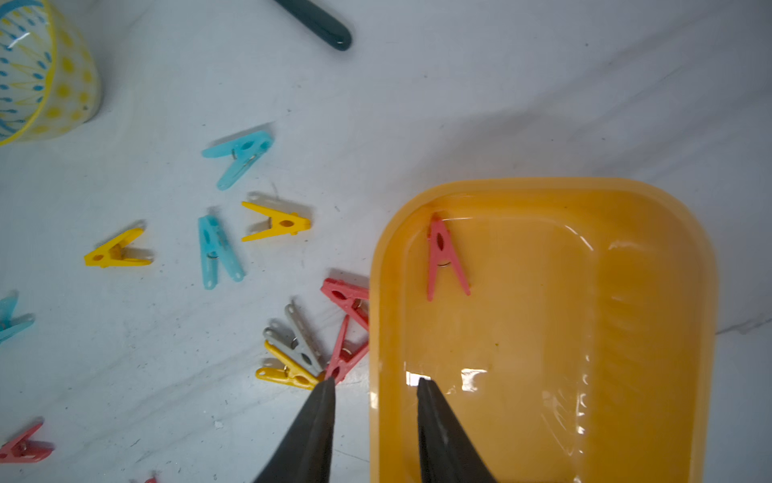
[request] Straight-line from the fingertips, is the red plastic clothespin at pixel <344, 361> further than 7cm away?
[A] Yes
[B] No
[reply] [A]
[request] Lateral alignment with the yellow plastic clothespin at pixel <285, 223>: which direction should the gripper move?
[A] left
[B] right
[reply] [A]
[request] To bring the yellow plastic clothespin at pixel <285, 223> over to the red plastic clothespin at pixel <344, 361>, does the robot need to move it down or up in the image?
[A] down
[B] up
[reply] [A]
